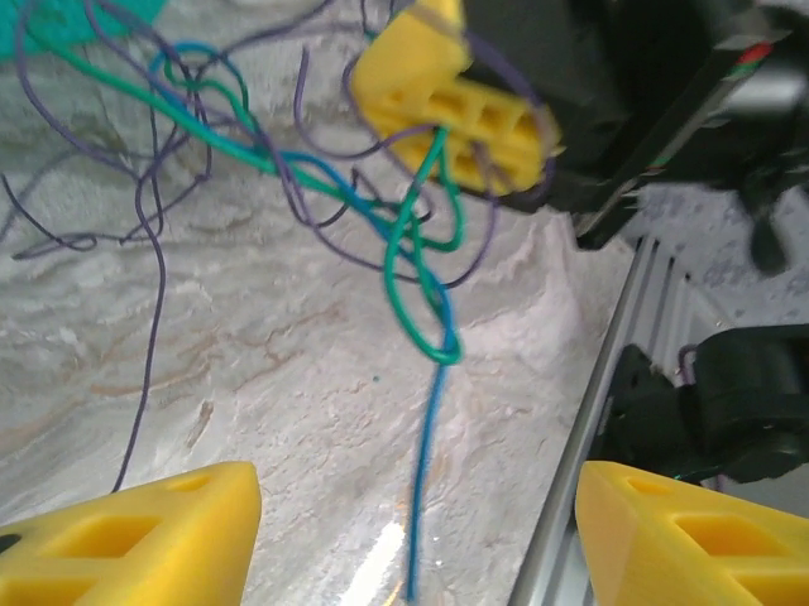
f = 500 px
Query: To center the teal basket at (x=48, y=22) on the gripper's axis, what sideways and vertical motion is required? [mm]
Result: Move the gripper 191 mm to the left and 94 mm up.
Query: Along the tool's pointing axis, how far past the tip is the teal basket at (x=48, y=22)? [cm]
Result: Approximately 22.1 cm.
